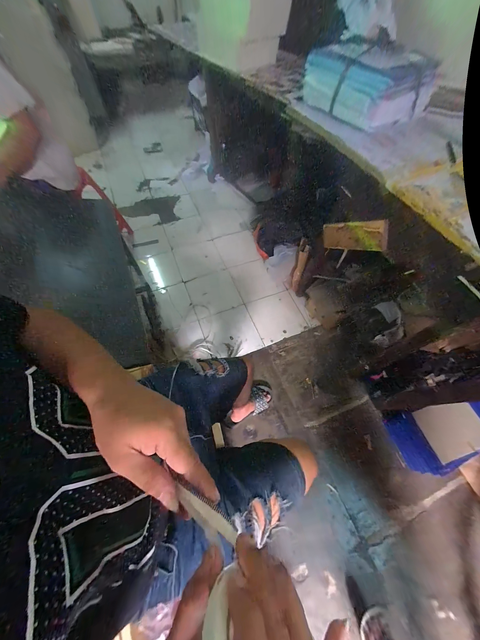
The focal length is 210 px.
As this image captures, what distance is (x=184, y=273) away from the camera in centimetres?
155.3

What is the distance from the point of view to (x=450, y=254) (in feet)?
2.636

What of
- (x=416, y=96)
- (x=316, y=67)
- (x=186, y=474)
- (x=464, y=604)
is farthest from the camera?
(x=464, y=604)

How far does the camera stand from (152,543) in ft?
0.968

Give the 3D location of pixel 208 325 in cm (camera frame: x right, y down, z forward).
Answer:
(-18.3, 3.0, 125.6)

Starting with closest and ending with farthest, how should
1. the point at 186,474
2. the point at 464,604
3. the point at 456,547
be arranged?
the point at 186,474
the point at 464,604
the point at 456,547

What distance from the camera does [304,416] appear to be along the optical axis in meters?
1.017

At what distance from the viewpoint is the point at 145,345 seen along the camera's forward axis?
1128mm

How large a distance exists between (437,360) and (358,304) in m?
0.390

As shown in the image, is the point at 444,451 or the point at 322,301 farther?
the point at 322,301

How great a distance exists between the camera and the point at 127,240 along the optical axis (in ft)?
5.018

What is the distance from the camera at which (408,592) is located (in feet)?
2.578

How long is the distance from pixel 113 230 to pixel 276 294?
0.971 metres

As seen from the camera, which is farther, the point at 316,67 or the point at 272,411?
the point at 272,411

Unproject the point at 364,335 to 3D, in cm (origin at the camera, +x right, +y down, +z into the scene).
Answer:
(62.9, 8.0, 108.2)

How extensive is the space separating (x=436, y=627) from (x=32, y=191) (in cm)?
236.6

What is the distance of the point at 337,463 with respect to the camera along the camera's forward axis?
965mm

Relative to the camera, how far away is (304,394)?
107.2 cm

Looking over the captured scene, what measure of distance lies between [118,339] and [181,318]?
13.46 inches

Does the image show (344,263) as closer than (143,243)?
Yes

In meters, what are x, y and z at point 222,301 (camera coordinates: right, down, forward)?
(-0.107, -0.112, 1.318)

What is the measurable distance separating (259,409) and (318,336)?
0.518 m

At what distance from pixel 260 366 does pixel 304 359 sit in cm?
24.2
